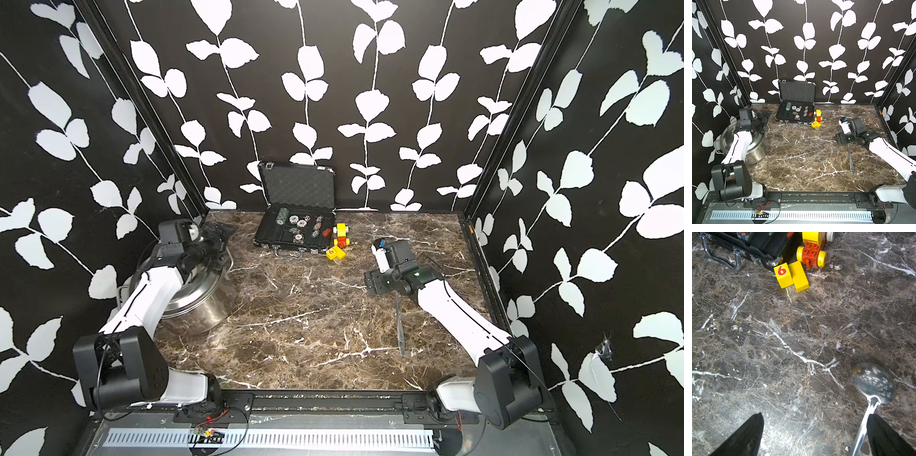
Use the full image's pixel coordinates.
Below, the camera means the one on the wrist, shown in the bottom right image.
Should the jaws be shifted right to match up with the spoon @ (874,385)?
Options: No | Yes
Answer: Yes
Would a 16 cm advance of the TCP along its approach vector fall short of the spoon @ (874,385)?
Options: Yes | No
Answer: No
